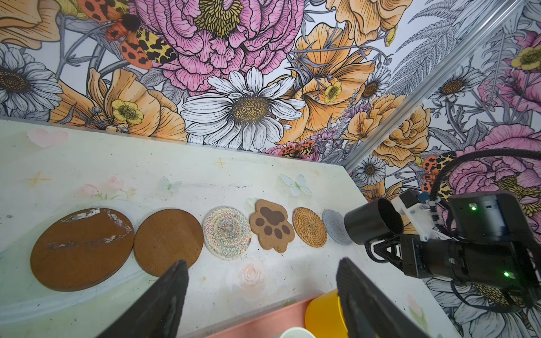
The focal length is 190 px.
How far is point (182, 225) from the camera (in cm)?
35.1
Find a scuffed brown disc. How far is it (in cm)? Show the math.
Location: (82, 248)
Edges: (65, 216), (99, 283)
Span in the image = sqrt((99 - 65)^2 + (283 - 216)^2) = 75 px
Actual span ≈ 10.8 cm
Depth = focal length * actual span / span in the image = 190 * 10.8 / 75 = 27.4 cm
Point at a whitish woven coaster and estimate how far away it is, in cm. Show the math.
Location: (227, 232)
Edges: (223, 206), (230, 259)
Span in the image = sqrt((230 - 223)^2 + (259 - 206)^2) = 53 px
Actual span ≈ 10.5 cm
Depth = focal length * actual span / span in the image = 190 * 10.5 / 53 = 37.6 cm
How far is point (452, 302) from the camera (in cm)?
57.7
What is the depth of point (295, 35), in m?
0.424
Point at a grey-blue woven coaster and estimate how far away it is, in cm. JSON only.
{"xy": [333, 227], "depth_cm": 54.9}
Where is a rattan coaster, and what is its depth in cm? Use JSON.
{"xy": [309, 227], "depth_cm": 50.5}
